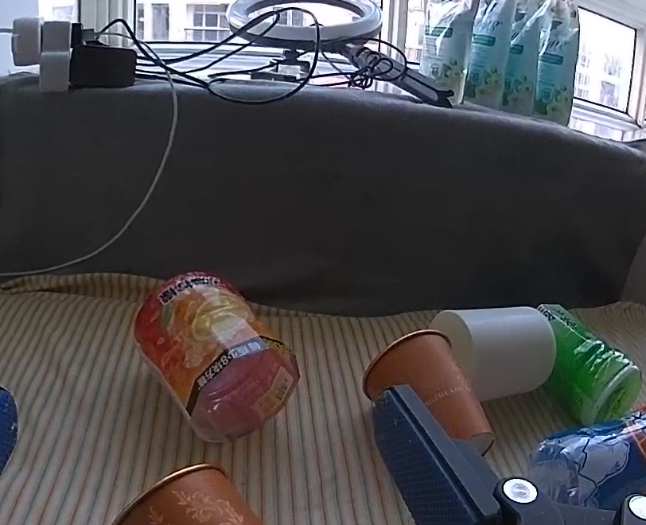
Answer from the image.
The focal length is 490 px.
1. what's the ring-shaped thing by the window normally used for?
lighting for photos or videos
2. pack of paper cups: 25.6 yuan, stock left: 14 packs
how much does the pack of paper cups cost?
the pack of paper cups costs 25.6 yuan.
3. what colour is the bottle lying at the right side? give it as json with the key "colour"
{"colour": "green"}
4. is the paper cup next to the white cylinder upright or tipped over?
tipped over
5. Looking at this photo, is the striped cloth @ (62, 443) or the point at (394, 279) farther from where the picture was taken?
Looks like the point at (394, 279).
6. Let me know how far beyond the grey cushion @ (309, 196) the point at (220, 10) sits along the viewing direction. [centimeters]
It's 62.8 cm deeper.
